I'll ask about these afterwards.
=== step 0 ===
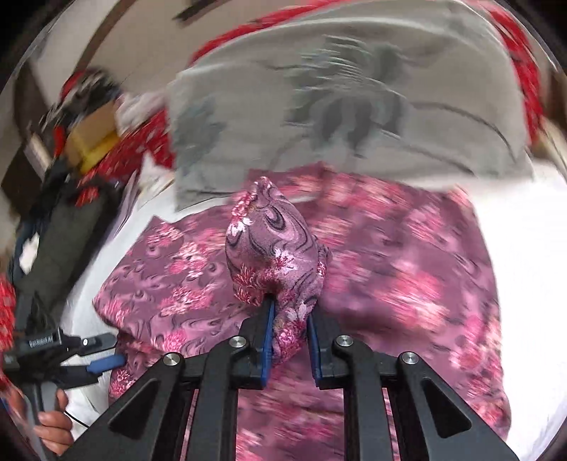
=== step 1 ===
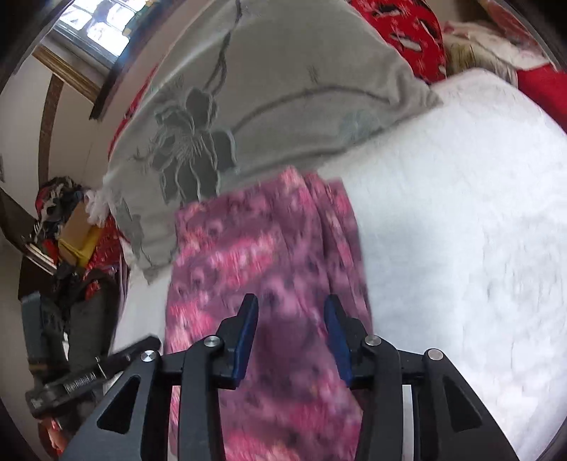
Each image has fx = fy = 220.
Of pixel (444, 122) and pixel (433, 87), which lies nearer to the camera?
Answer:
Pixel (444, 122).
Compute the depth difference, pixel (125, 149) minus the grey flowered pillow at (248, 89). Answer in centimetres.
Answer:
9.6cm.
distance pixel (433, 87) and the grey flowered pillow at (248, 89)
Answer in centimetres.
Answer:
25.1cm.
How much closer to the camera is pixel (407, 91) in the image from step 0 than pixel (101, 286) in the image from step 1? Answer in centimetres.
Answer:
38.0cm.
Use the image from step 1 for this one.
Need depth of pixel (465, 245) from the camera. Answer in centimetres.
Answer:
10.6cm.
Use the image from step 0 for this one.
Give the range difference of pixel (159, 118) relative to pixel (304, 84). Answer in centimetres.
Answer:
23.6cm.
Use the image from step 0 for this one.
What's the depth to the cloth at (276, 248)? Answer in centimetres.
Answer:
12.4cm.
